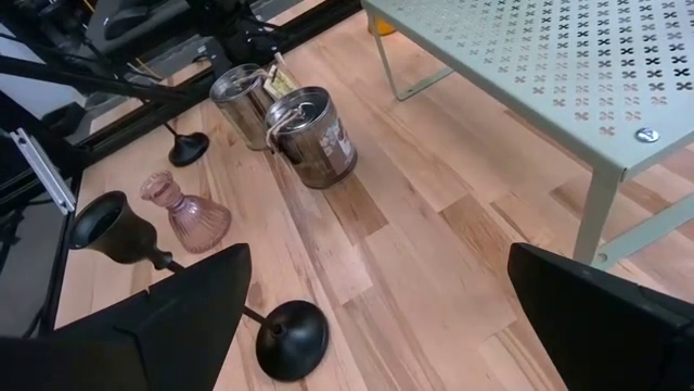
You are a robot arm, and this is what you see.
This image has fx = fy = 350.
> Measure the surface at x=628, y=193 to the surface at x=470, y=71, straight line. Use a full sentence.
Going straight from the surface at x=628, y=193 to the surface at x=470, y=71 covers 18.1 centimeters.
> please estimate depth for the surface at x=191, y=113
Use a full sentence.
The camera is separated from the surface at x=191, y=113 by 63.6 centimeters.
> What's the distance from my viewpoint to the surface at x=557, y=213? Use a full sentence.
From the viewpoint of this photo, the surface at x=557, y=213 is 30.7 centimeters away.
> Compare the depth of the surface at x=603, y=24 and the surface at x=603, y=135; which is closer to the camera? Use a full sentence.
Checking the surface at x=603, y=24 against the surface at x=603, y=135, the one with less depth is the surface at x=603, y=135.
